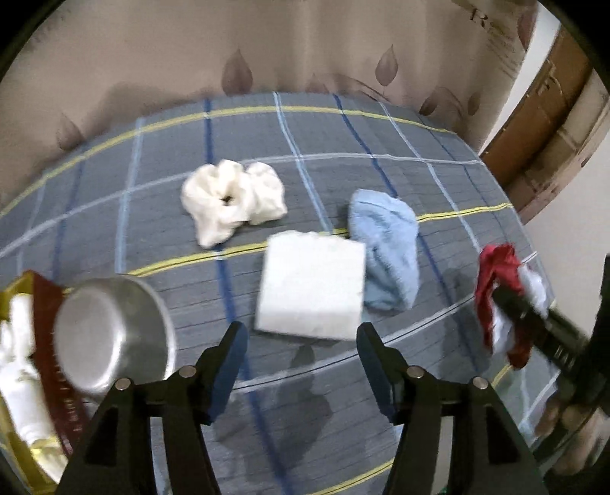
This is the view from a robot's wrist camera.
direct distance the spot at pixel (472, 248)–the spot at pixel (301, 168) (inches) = 9.6
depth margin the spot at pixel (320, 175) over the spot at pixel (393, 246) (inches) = 2.9
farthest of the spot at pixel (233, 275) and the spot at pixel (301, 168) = spot at pixel (301, 168)
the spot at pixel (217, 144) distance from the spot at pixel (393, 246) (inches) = 9.3
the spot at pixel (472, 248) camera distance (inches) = 9.9
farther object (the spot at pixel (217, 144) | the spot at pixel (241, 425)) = spot at pixel (217, 144)
